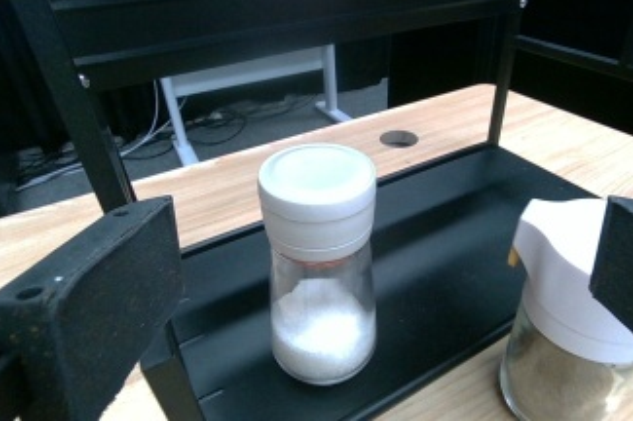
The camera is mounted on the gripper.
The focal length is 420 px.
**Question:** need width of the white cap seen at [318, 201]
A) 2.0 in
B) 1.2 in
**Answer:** A)

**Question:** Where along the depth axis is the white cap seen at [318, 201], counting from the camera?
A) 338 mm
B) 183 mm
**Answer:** B)

